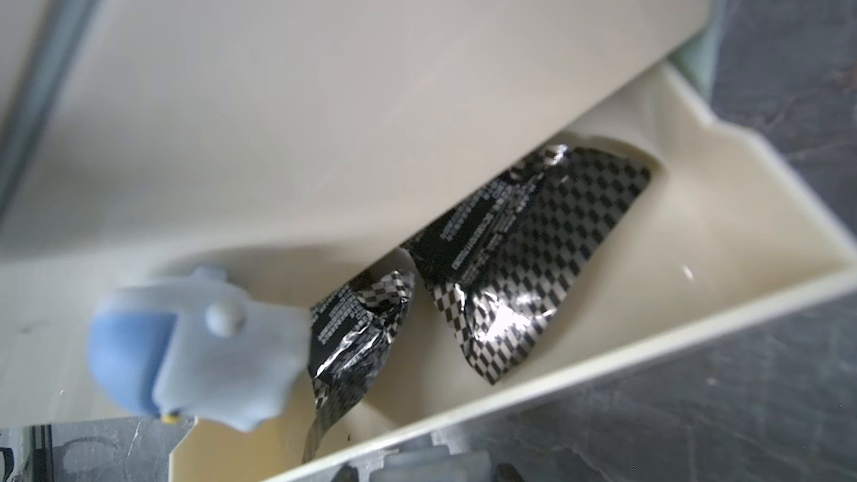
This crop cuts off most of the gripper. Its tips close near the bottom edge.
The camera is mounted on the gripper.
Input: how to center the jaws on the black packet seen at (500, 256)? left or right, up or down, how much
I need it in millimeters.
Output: That's 21 millimetres right and 47 millimetres up.
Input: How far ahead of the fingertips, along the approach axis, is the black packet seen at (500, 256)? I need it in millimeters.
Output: Approx. 32 millimetres.
